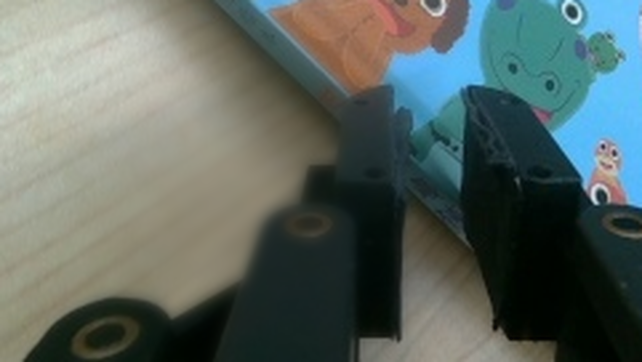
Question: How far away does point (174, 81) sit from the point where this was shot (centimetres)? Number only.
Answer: 11.6

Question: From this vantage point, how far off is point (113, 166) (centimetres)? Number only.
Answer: 11.0

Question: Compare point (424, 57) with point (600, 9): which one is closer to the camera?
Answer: point (424, 57)

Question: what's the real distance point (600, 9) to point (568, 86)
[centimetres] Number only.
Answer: 2.5

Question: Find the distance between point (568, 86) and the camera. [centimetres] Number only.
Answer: 12.4

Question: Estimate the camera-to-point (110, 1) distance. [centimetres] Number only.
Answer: 11.4

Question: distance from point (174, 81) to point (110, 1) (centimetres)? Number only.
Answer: 2.0

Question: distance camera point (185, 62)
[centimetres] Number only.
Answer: 11.7

